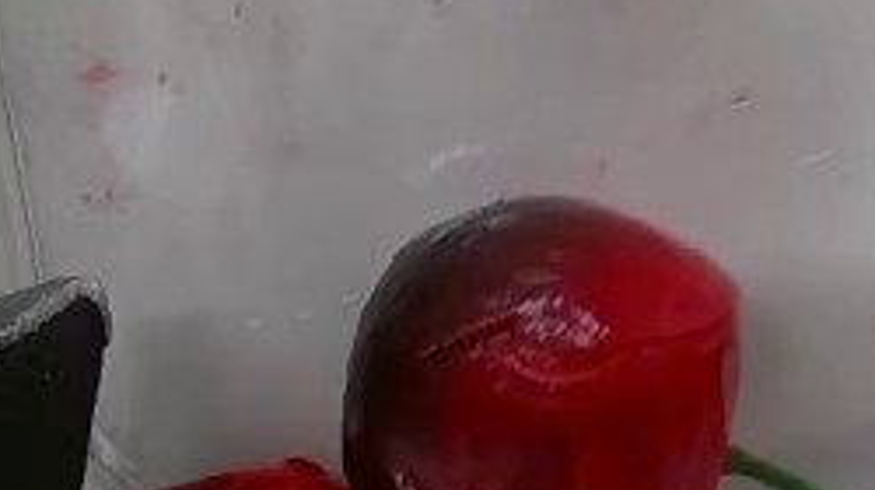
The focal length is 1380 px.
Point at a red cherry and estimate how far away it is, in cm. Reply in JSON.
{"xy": [544, 344], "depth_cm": 9.3}
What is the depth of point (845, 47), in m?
0.11
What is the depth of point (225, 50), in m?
0.12
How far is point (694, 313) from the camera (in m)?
0.10
